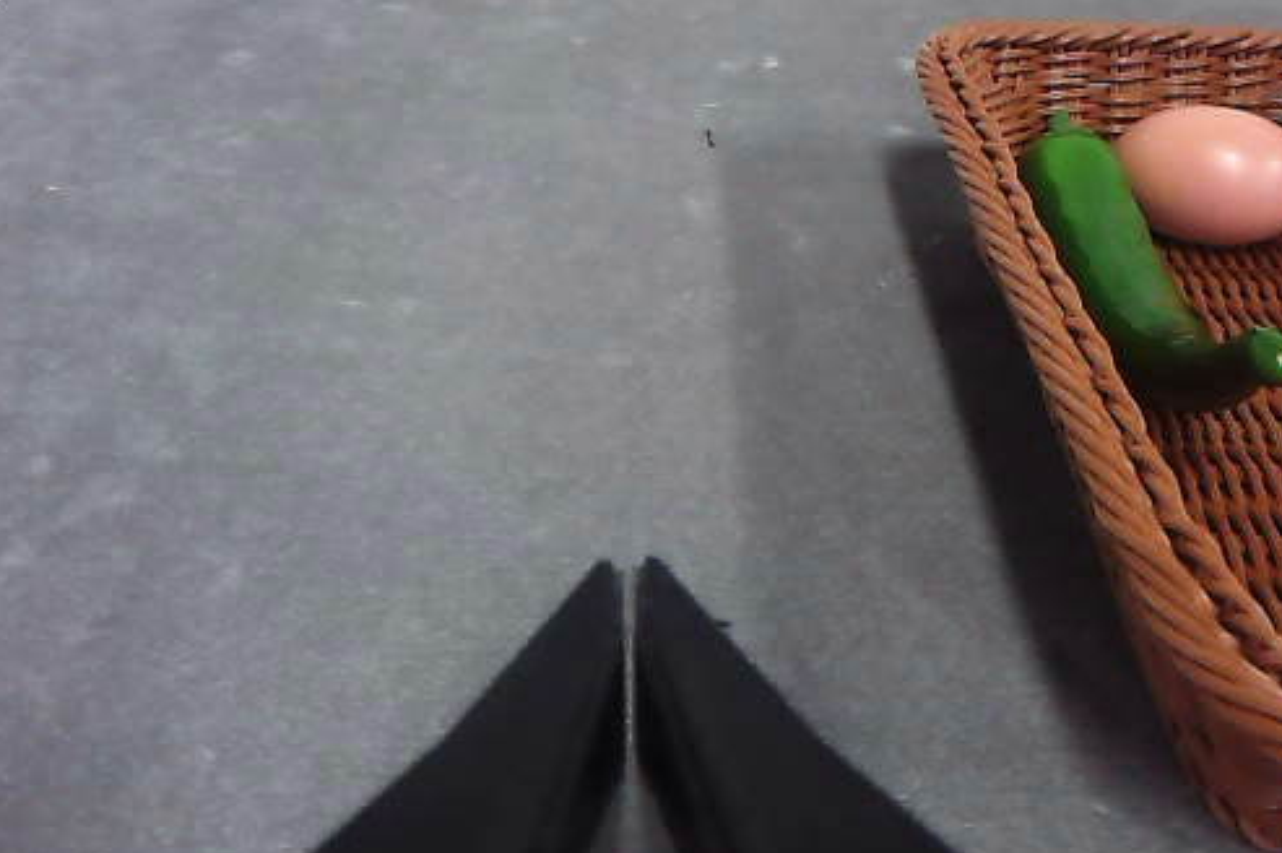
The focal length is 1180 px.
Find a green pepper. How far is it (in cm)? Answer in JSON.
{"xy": [1132, 269], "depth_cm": 32.3}
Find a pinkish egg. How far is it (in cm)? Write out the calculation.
Position in the image: (1215, 175)
Edge pixels: (1190, 104), (1254, 241)
Span in pixels = √((1254 − 1190)² + (241 − 104)²) = 151 px
Actual span ≈ 4.9 cm
Depth = focal length × actual span / span in pixels = 1180 × 4.9 / 151 = 38.3 cm
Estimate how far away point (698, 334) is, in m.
0.369
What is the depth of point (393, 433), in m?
0.327
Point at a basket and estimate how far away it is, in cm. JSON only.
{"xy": [1080, 438], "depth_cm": 22.4}
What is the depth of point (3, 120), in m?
0.490
